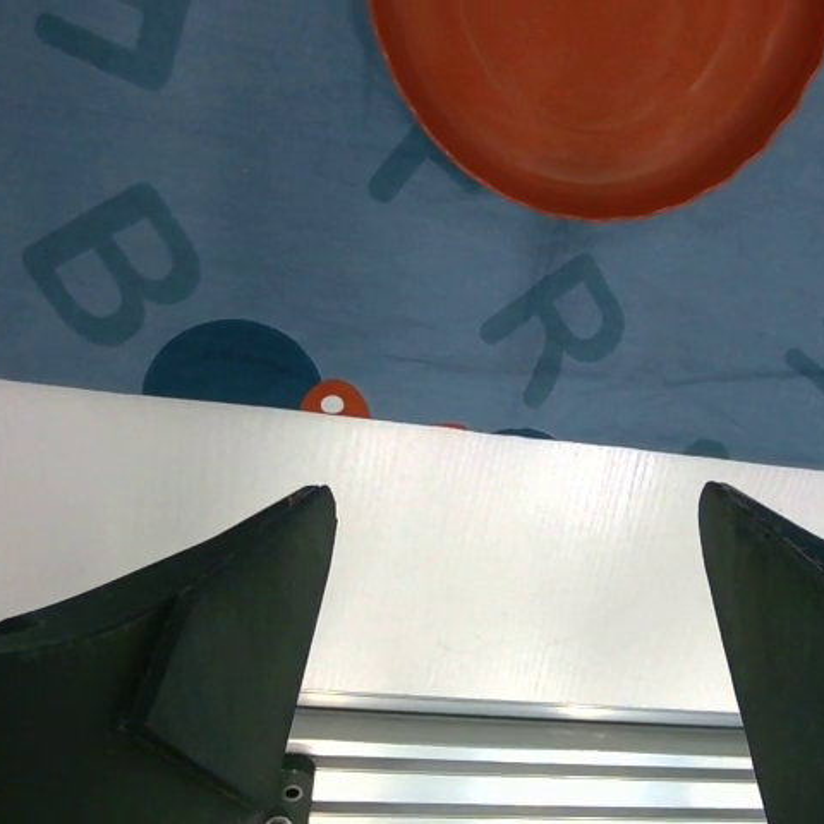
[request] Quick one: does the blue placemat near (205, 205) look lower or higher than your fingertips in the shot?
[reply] In the shot, the blue placemat near (205, 205) appears higher than the fingertips.
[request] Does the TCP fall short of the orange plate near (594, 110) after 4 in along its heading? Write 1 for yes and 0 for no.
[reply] 1
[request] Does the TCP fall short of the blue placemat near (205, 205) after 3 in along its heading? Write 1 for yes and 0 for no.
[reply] 1
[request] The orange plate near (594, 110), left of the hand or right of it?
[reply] Right, that's it.
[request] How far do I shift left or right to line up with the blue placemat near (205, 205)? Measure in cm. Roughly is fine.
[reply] Should be 12 cm left.
